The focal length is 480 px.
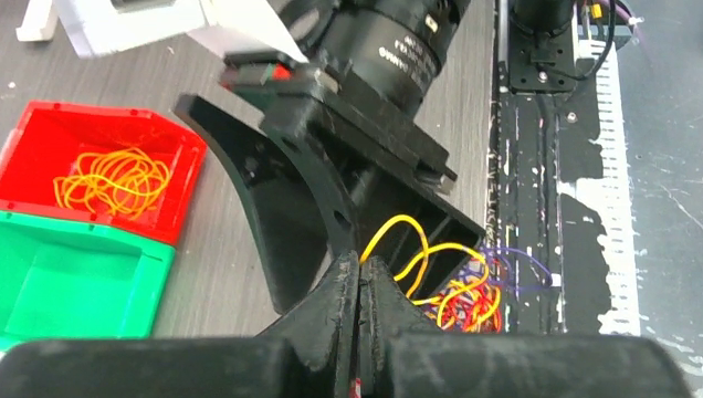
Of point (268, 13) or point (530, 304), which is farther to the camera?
point (530, 304)

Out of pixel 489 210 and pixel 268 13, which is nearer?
pixel 268 13

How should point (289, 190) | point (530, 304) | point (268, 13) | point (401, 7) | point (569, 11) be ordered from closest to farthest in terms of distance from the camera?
point (268, 13) → point (401, 7) → point (289, 190) → point (530, 304) → point (569, 11)

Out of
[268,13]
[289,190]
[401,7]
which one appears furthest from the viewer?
[289,190]

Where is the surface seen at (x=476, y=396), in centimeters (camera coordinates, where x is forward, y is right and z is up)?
(3.2, 0.8, -1.3)

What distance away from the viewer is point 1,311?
0.489 metres

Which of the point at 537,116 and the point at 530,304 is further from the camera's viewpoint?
the point at 537,116

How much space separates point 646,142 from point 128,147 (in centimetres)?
56.1

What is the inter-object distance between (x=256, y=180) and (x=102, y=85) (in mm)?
476

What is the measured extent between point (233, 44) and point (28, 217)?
0.395 meters

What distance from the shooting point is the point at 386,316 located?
9.2cm

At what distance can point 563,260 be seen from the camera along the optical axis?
45.1cm

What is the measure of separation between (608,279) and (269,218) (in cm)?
35.5

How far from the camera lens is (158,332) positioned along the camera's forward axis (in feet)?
1.571

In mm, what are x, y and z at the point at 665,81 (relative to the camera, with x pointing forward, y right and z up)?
(505, 341, 128)

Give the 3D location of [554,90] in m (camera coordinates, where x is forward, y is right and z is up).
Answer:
(0.513, 0.221, 0.118)

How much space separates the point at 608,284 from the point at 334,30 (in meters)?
0.379

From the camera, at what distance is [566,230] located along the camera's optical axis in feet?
1.512

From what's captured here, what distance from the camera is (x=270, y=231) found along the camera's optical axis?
0.234 metres

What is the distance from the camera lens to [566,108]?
0.507m

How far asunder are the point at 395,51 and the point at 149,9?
0.290 feet

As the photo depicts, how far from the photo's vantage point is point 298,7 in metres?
0.204

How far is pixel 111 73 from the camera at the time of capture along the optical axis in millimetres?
604
